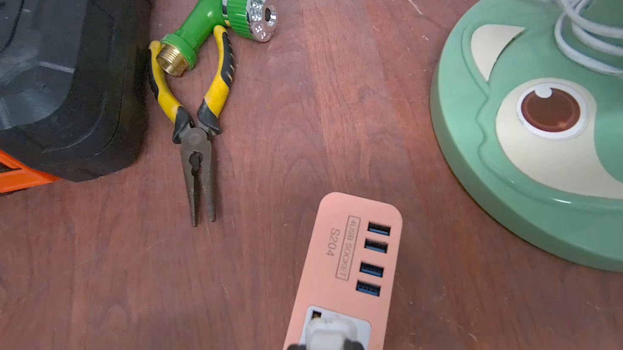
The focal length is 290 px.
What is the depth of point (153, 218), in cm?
21.4
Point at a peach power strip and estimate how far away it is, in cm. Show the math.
Pixel: (347, 278)
Edge pixels: (302, 274), (392, 290)
Apparent size = sqrt((392 - 302)**2 + (290 - 274)**2) = 91 px
True size ~ 5.1 cm
Distance = focal length * true size / apparent size = 290 * 5.1 / 91 = 16.3 cm
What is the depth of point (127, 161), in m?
0.214
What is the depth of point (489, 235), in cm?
19.4
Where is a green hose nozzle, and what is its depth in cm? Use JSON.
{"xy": [239, 6], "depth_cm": 23.6}
